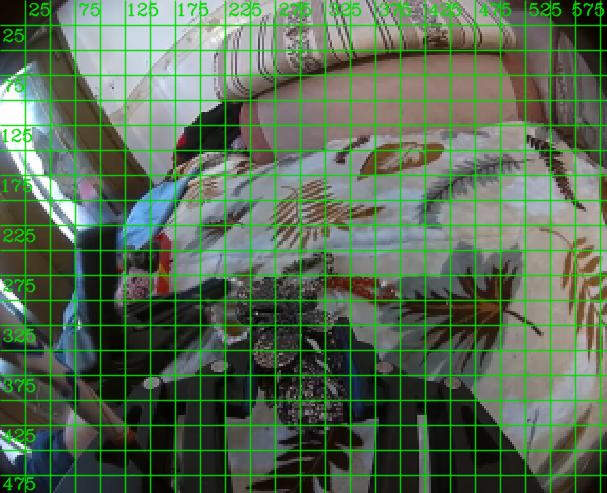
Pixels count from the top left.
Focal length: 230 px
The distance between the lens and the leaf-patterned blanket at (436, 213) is 22 cm.
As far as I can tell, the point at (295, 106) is 46 cm from the camera.
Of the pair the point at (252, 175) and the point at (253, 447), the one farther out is the point at (252, 175).
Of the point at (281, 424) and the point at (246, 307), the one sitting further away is the point at (281, 424).
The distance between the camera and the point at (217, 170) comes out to 61 cm.
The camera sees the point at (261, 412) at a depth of 16 cm.
